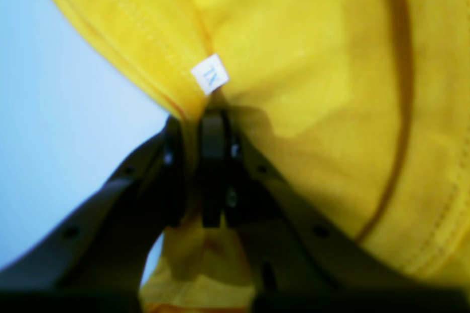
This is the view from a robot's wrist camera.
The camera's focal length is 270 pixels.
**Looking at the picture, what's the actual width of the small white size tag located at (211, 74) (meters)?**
Somewhere near 0.012 m.

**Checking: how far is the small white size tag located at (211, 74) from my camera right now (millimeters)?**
111 mm from the camera.

